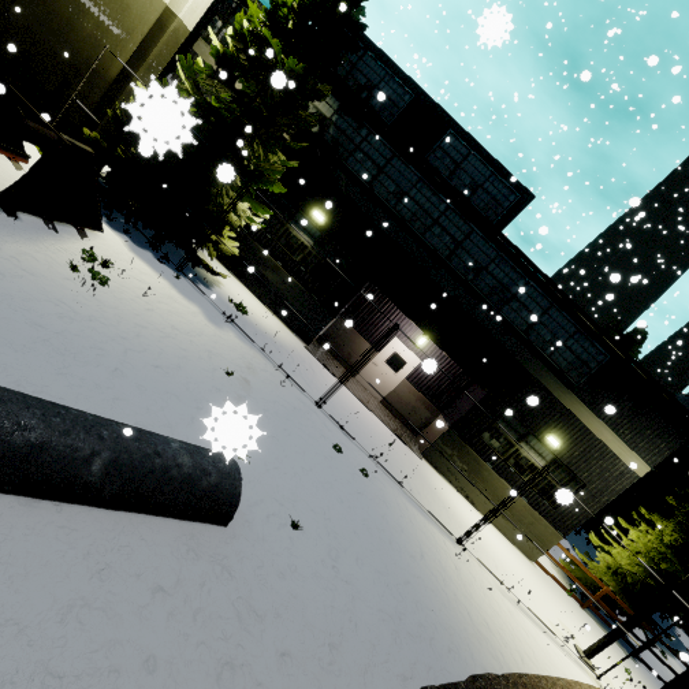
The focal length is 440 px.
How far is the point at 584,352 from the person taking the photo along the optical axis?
1621 cm

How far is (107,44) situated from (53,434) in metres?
12.2

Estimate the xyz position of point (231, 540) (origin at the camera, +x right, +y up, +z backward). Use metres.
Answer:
(-1.38, -2.39, -5.18)

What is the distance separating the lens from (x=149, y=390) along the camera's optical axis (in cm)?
635

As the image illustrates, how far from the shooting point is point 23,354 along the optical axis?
4.93 meters

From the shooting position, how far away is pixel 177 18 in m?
12.5

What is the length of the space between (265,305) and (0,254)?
1092 cm

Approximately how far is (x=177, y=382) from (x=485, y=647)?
24.8 ft

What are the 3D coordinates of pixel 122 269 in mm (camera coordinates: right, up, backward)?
(-4361, 1445, -8342)

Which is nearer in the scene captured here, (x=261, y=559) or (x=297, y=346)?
(x=261, y=559)

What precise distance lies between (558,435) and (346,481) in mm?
10520

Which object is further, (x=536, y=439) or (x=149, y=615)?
(x=536, y=439)

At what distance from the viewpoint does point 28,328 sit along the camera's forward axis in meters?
5.33

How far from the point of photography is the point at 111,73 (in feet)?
41.4

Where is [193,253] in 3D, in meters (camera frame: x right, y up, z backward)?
(-4.16, 2.47, -11.79)

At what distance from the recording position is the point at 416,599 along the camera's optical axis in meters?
7.66

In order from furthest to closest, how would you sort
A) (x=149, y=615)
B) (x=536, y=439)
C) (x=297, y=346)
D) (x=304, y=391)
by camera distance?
(x=536, y=439) > (x=297, y=346) > (x=304, y=391) > (x=149, y=615)

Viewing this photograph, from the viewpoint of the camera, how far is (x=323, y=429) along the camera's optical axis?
35.6 ft

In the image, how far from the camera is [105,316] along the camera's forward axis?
704 centimetres

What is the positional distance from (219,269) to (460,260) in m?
8.74

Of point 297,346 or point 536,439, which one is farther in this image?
point 536,439

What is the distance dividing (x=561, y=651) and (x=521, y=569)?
11.9 feet

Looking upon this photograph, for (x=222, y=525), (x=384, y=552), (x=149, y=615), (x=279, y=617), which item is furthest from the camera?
(x=384, y=552)
